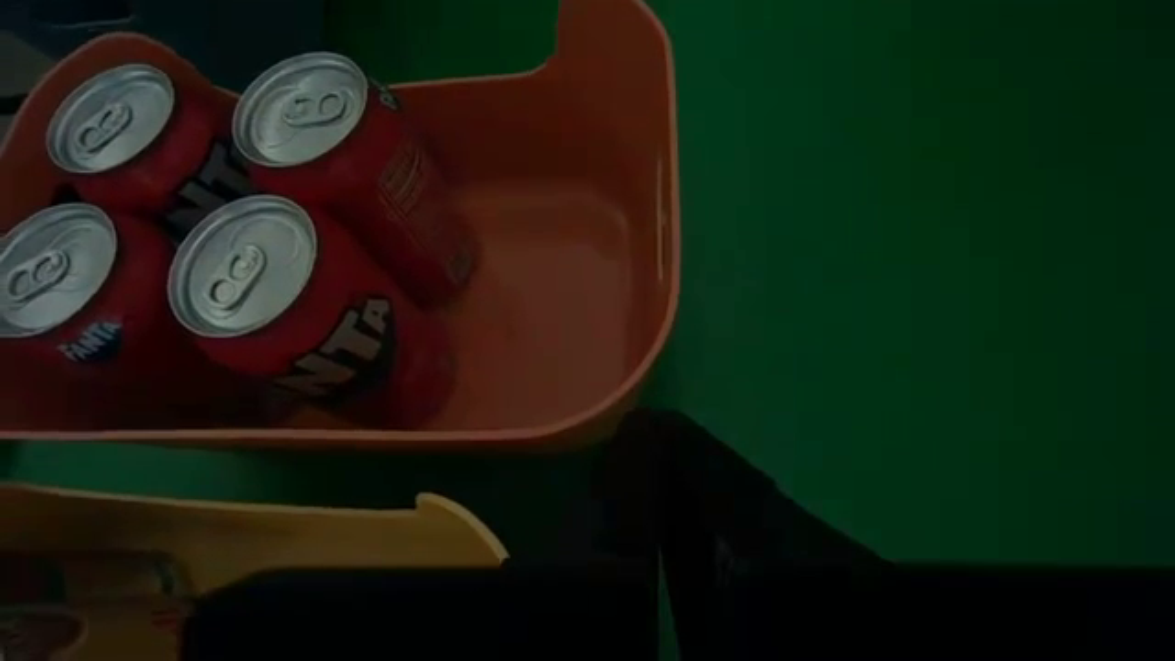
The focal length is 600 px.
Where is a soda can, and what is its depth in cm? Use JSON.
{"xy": [136, 140], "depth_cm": 22.1}
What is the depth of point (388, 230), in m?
0.251
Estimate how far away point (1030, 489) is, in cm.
25.5
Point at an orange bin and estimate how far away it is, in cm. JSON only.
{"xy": [553, 138], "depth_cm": 29.9}
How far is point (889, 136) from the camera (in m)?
0.326
